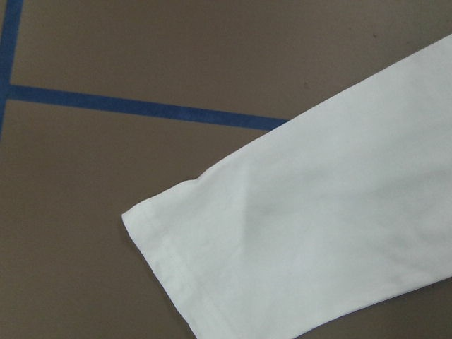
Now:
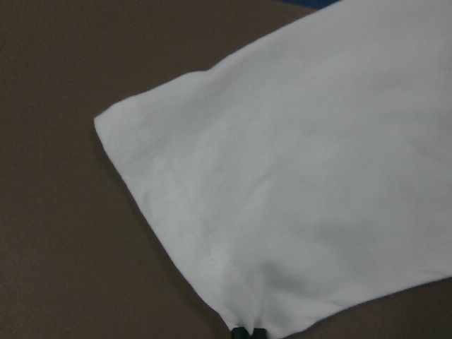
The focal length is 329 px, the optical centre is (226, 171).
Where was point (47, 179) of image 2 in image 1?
[91, 257]
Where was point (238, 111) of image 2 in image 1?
[216, 204]
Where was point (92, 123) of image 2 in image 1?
[121, 218]
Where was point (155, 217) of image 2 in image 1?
[164, 277]
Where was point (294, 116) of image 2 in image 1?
[253, 204]
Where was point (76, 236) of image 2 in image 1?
[111, 294]
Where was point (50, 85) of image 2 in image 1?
[93, 194]
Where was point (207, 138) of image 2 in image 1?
[197, 222]
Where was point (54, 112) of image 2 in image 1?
[96, 212]
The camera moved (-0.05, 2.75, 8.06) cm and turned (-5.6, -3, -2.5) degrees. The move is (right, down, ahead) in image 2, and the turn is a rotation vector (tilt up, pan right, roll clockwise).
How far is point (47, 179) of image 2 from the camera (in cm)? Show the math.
Match in image 1: (91, 257)
Lens distortion: small
With the camera's turn undone = (91, 257) rotated by (5.6, 3, 2.5) degrees = (110, 217)
Parallax in x = 110 - 47 = 63 px
Pixels from centre = 110 - 226 = -116 px
Depth = (focal length * move right - pixels from centre * move ahead) / parallax = (329 * (-0.05) - (-116) * 8.06) / 63 = (-16.45 - (-934.96)) / 63 = 918.51 / 63 = 14.6 cm
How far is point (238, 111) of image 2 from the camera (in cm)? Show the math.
Match in image 1: (216, 204)
Lens distortion: small
With the camera's turn undone = (216, 204) rotated by (5.6, 3, 2.5) degrees = (233, 172)
Parallax in y = 172 - 111 = 61 px
Pixels from centre = 172 - 171 = 1 px
Depth = (focal length * move down - pixels from centre * move ahead) / parallax = (329 * 2.75 - 1 * 8.06) / 61 = (904.75 - 8.06) / 61 = 896.69 / 61 = 14.7 cm
